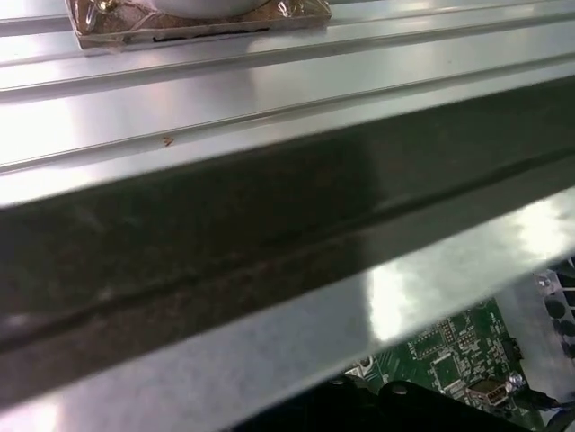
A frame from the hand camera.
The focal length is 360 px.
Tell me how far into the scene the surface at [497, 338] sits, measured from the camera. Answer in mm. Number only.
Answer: 211
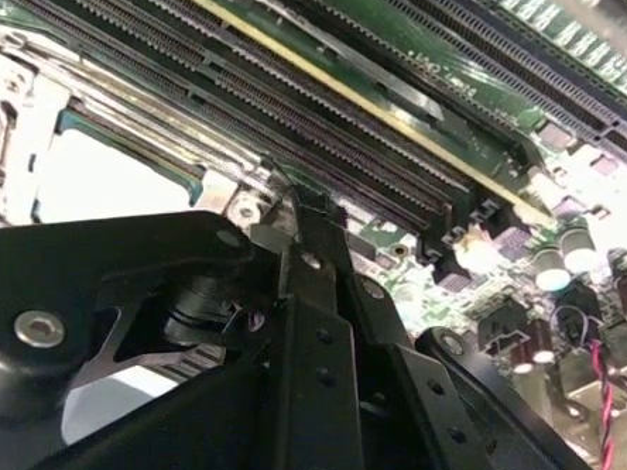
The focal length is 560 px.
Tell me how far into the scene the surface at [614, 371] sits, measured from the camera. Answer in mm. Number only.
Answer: 165
